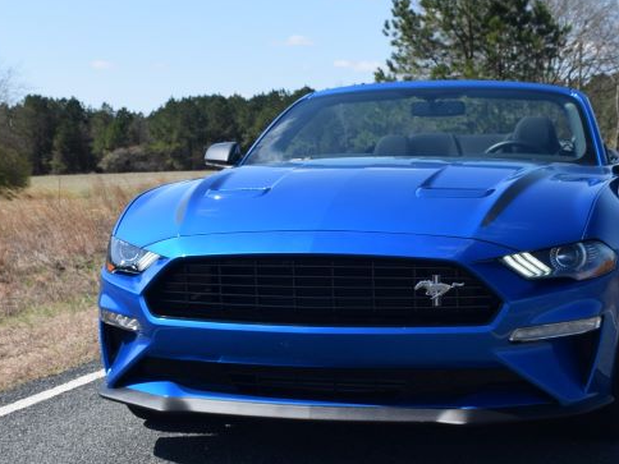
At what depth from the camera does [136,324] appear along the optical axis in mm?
3644

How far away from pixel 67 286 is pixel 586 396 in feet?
23.4

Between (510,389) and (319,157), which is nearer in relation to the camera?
(510,389)

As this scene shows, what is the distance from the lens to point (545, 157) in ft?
15.8

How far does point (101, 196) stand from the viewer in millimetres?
16526

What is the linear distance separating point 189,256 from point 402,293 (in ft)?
2.62

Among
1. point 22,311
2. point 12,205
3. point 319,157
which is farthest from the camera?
point 12,205

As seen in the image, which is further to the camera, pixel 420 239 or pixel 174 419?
pixel 174 419

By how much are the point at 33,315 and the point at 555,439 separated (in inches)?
211

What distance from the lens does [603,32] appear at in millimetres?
50016

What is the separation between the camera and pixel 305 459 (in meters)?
3.79

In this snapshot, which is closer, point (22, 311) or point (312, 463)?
point (312, 463)

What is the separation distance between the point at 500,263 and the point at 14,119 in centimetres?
4343

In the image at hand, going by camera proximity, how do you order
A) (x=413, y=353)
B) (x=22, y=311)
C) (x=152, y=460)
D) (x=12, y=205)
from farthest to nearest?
(x=12, y=205) > (x=22, y=311) > (x=152, y=460) > (x=413, y=353)

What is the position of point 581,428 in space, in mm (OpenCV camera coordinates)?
(1093, 794, 3734)

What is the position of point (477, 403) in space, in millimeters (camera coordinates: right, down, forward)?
(586, 596, 3266)

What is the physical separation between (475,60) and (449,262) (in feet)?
130

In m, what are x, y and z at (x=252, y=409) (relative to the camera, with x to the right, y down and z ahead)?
(-0.19, 0.63, 3.41)

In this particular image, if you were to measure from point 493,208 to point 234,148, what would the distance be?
2.26 metres

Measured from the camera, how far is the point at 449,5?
41086mm

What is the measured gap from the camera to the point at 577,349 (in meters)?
3.38

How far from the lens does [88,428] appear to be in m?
4.43

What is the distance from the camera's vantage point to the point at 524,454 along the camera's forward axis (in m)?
3.74
